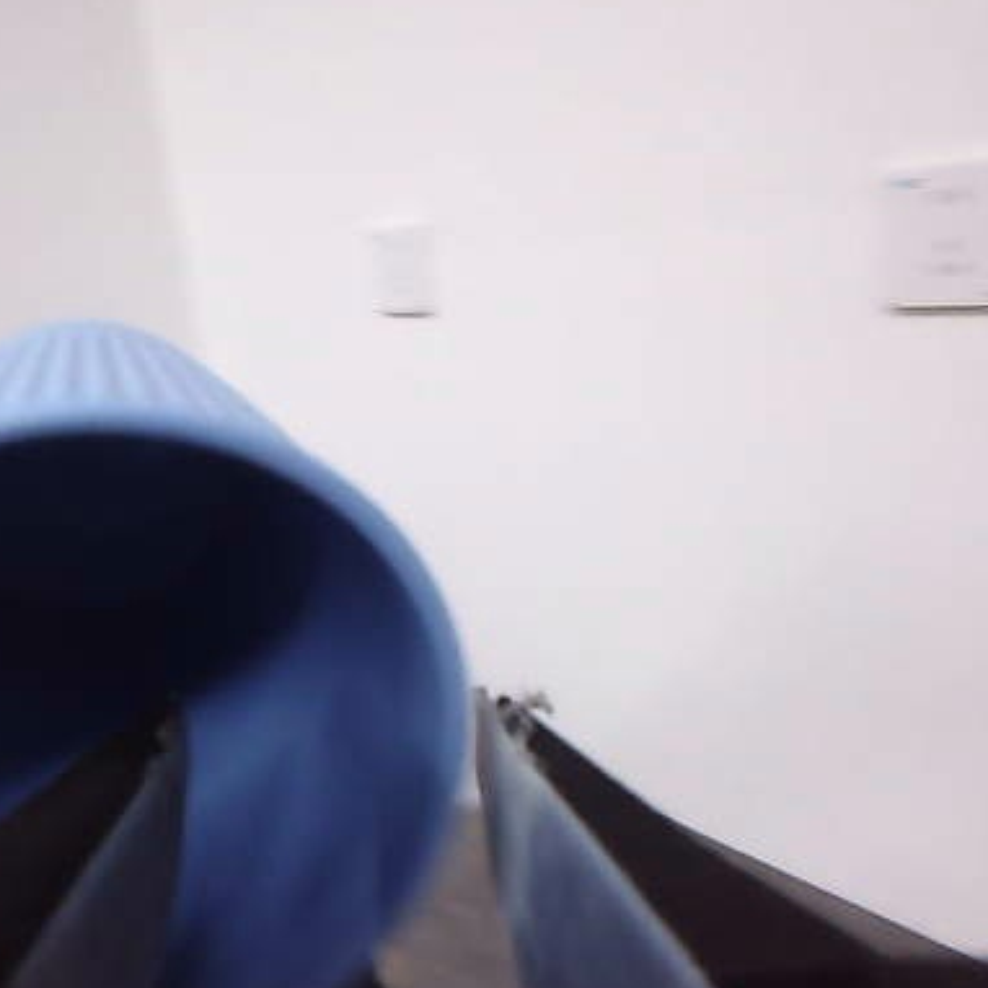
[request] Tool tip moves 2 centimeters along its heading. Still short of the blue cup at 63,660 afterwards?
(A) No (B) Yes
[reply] (B) Yes
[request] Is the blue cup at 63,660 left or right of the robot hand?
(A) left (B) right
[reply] (A) left
